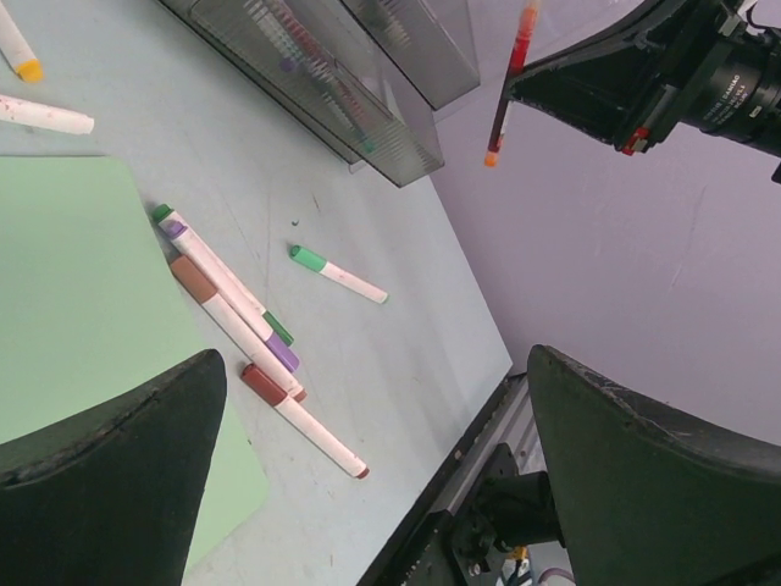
### Tell me which way, left or right, the TCP should go for the green sheet at pixel (26, 316). Answer in a sentence.
The lateral correction needed for the green sheet at pixel (26, 316) is to the left.

### the depth at the green sheet at pixel (26, 316) (inches)? No need to be exact. Answer in a sentence.
The photo places the green sheet at pixel (26, 316) at a depth of 9 in.

